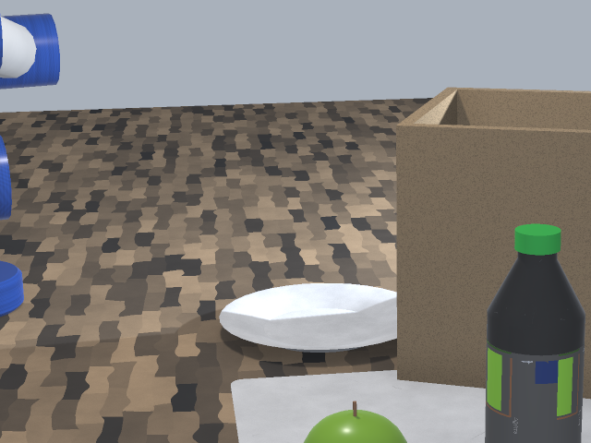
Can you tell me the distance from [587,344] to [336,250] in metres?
0.493

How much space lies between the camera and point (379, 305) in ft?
4.191

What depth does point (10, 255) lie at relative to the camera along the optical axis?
4.984 ft

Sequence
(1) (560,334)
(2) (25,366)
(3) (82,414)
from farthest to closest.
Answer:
(2) (25,366) → (3) (82,414) → (1) (560,334)

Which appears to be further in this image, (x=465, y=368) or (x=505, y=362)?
(x=465, y=368)

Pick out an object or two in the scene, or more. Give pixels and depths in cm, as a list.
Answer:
- bottle [535, 347]: 85.0 cm

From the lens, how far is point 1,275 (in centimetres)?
132.1

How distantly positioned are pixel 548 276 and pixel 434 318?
0.247 meters

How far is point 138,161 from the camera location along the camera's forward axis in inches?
79.18

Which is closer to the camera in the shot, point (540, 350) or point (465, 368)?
point (540, 350)

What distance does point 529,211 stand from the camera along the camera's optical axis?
1043mm

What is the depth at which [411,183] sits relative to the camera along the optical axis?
3.506 ft

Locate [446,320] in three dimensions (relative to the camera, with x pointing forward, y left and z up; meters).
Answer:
(1.089, -0.125, -0.083)

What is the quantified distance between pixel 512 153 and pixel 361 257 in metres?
0.463

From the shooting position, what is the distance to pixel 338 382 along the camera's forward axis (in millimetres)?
1113

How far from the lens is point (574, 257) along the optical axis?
1041 millimetres

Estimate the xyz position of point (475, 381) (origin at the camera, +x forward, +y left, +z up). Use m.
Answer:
(1.094, -0.150, -0.134)

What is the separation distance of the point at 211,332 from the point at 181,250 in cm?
29.1
